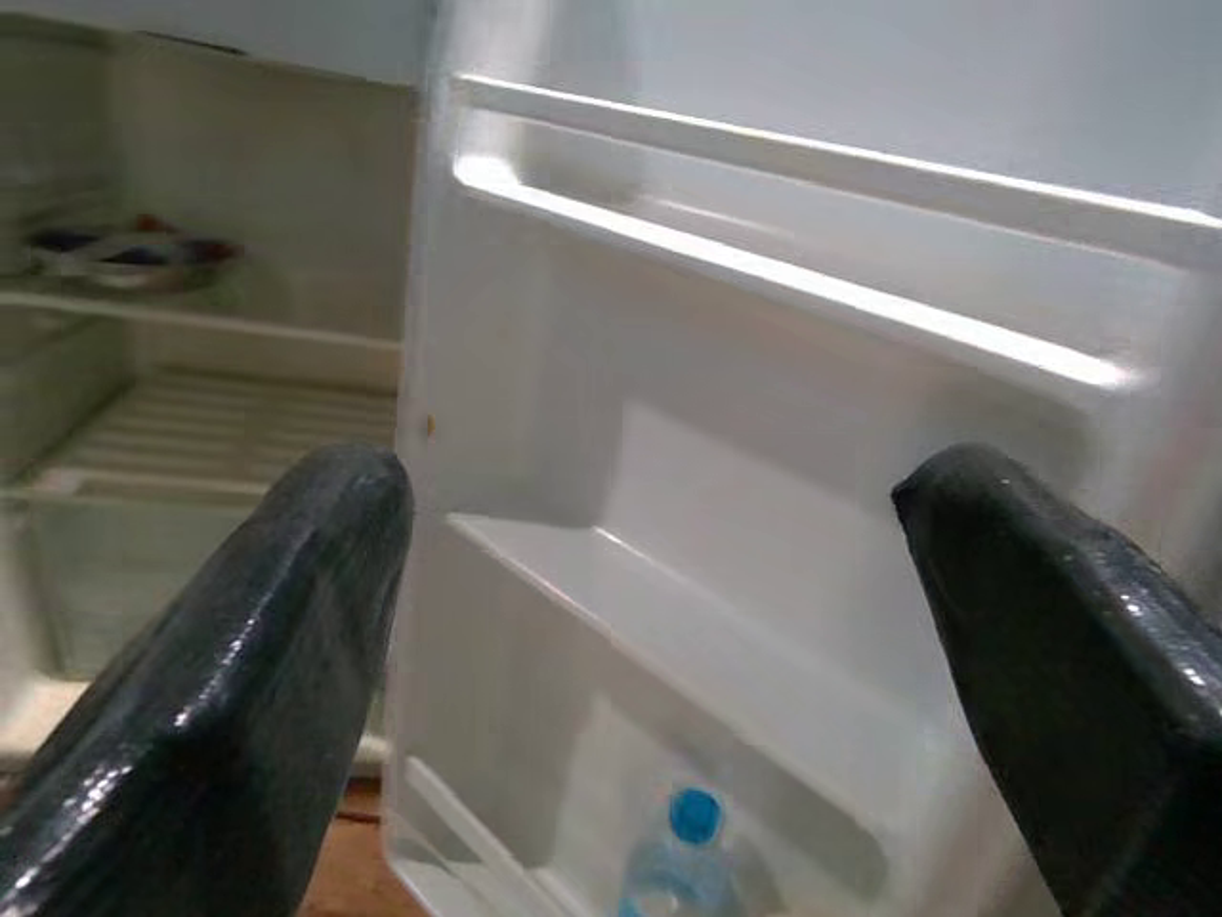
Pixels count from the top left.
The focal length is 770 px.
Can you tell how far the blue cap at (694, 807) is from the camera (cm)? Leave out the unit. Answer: 46
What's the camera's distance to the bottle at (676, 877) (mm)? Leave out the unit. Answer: 467
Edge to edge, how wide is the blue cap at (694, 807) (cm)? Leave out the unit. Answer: 3
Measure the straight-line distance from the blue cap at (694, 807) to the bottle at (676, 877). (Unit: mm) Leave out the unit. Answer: 51
